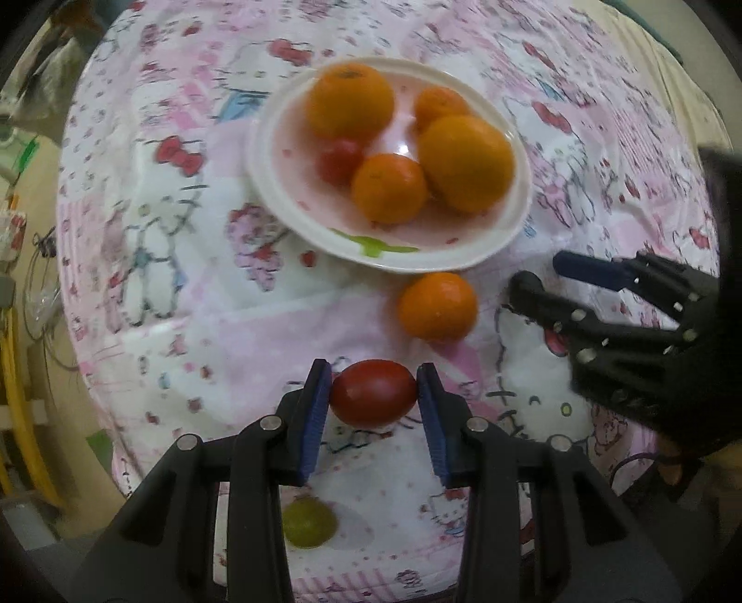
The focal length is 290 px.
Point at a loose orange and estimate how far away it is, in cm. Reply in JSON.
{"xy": [437, 305], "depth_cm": 13.7}
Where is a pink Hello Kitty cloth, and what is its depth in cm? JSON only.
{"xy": [185, 278], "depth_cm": 13.5}
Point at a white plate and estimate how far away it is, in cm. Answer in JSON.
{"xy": [487, 250], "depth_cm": 15.4}
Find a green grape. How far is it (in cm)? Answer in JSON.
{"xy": [308, 522], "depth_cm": 10.9}
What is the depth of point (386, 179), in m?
0.147
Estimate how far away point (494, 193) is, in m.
0.150
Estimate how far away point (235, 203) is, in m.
0.152
